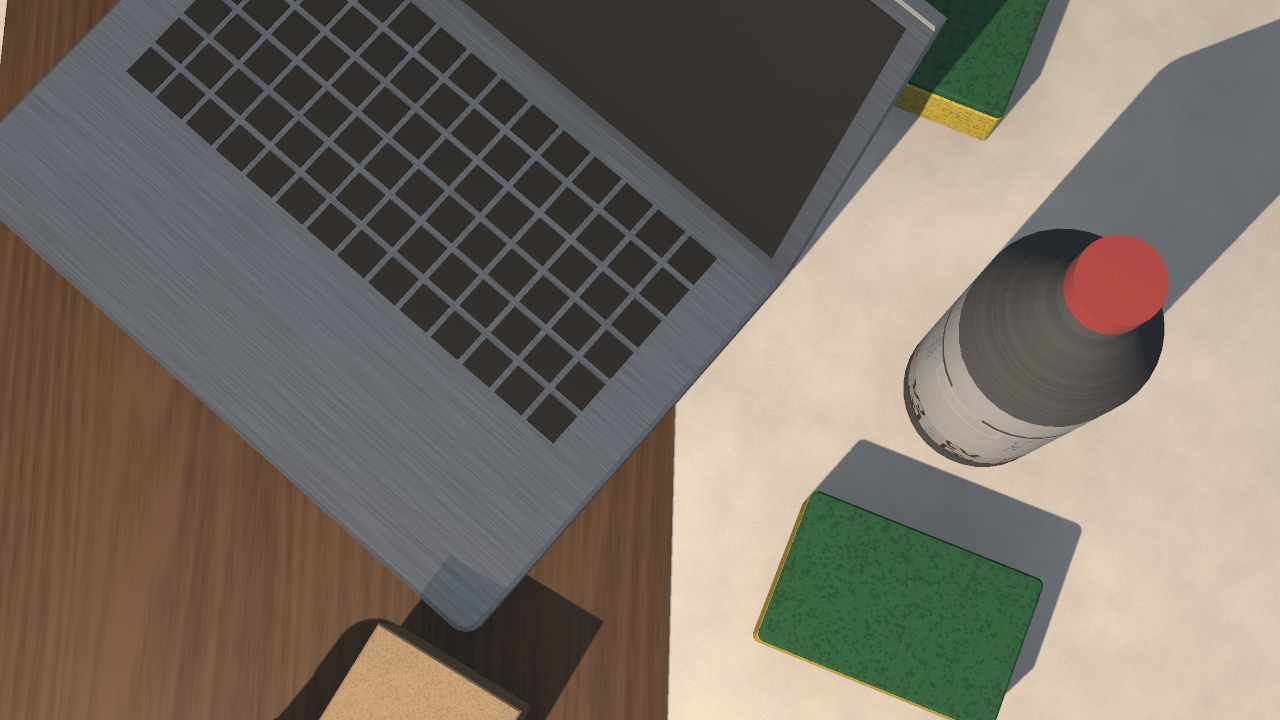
Question: What is the Euclidean distance between the laptop at pixel (448,230) and the sponge at pixel (898,610), in inches? Use a full sentence.
Answer: Measured point to point, the laptop at pixel (448,230) and the sponge at pixel (898,610) are 10.2 inches apart.

Question: distance camera the bottle at pixel (1038,346)
In inches, please. Use a full sentence.
Answer: In camera coordinates, the bottle at pixel (1038,346) has a depth of 21.2 inches.

Question: Now find how far point (465,276) is from the bottle at pixel (1038,346). In inches, please. Use a full sentence.
Answer: The distance from the bottle at pixel (1038,346) to point (465,276) is 10.9 inches.

Question: Depth of point (465,276) from the viewer, in inches? Use a full sentence.
Answer: In this image, the depth of point (465,276) is roughly 28.0 inches.

Question: Tell me how far it is between point (327,252) and point (449,393). In inches, please. Use a full sentence.
Answer: The direct distance between point (327,252) and point (449,393) works out to 3.4 inches.

Question: Please identify which of point (327,252) and point (989,422) is nearest the camera. Use a full sentence.
Answer: In this photo, of point (327,252) and point (989,422), the one closer to the camera is point (989,422).

